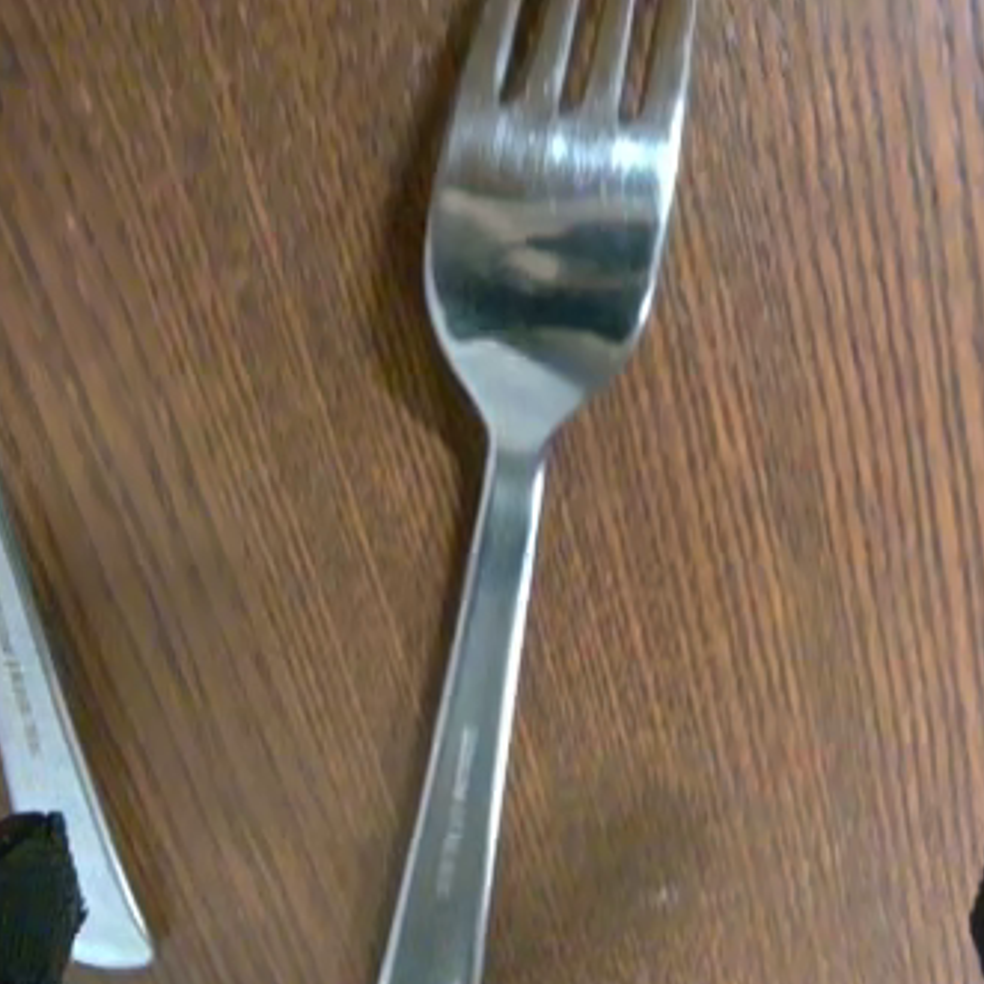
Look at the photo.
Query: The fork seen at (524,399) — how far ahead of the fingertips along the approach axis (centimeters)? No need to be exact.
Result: Something like 5 centimeters.
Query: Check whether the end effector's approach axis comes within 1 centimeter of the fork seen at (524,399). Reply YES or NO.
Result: NO
